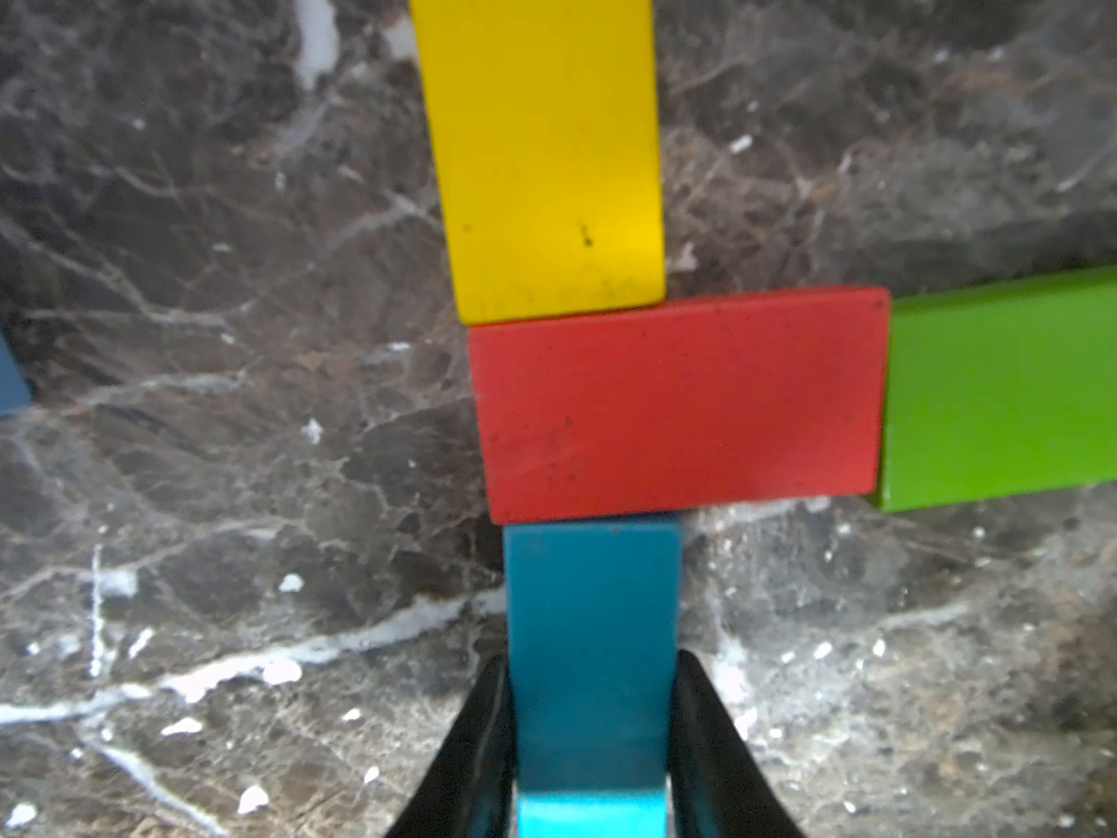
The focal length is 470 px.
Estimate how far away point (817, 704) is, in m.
0.101
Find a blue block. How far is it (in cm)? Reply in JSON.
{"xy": [593, 603], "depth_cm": 7.7}
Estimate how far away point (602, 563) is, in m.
0.075
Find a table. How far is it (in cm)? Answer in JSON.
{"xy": [215, 362], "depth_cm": 8.2}
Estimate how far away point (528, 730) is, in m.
0.082
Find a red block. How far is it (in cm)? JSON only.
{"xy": [678, 404], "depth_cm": 6.8}
